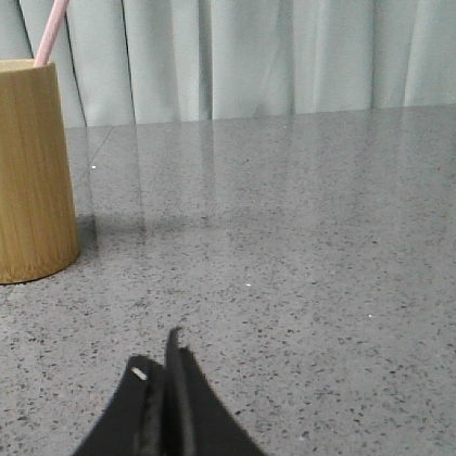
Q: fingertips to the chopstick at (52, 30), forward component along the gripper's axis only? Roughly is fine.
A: Looks like 24cm.
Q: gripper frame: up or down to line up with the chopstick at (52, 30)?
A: The gripper should go up.
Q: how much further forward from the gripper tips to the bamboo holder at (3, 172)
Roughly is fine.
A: Approx. 21cm.
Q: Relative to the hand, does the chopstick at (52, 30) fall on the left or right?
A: Left, that's it.
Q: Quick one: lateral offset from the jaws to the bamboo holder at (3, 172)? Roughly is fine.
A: Best guess: 9cm left.
